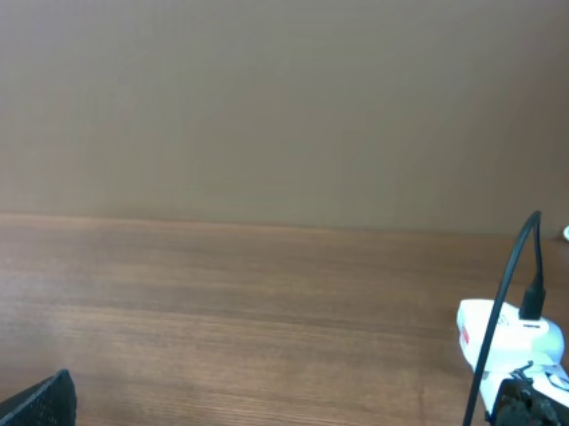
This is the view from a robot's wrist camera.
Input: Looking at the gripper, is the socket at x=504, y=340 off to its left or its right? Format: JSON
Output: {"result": "right"}
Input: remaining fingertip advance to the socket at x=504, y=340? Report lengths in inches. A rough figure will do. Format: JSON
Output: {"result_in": 8}
